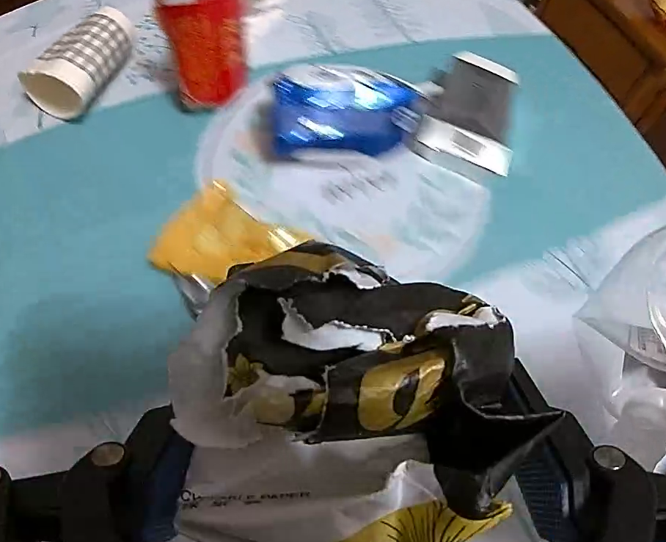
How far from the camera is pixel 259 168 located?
29.6cm

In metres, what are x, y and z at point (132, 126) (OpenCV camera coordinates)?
(-0.151, -0.106, 0.303)

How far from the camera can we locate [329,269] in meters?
0.091

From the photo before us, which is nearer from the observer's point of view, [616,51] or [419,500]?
[419,500]

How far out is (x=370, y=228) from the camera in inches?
11.24

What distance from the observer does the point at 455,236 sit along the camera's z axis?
0.290 metres

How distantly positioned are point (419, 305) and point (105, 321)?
0.216m

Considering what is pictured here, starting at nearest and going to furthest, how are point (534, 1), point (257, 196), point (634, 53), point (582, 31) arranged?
1. point (257, 196)
2. point (634, 53)
3. point (582, 31)
4. point (534, 1)

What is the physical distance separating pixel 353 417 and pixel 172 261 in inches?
7.74

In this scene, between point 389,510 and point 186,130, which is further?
point 186,130

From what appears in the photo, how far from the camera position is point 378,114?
0.286 m

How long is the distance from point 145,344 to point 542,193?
0.293m

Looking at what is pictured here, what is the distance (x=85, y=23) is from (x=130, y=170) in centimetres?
13.9

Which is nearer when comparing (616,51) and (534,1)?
(616,51)

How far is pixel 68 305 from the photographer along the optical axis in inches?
9.59

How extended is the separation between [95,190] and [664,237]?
0.315m

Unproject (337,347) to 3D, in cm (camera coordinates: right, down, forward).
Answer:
(0.1, 1.4, 8.2)

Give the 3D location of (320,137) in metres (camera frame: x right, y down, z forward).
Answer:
(-0.008, -0.084, 0.278)

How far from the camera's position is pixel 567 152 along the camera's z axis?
0.338 metres

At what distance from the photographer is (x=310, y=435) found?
0.076m

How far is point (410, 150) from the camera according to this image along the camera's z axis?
0.317 meters

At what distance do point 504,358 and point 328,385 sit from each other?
0.041 meters

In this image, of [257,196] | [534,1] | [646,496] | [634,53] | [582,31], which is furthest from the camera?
[534,1]
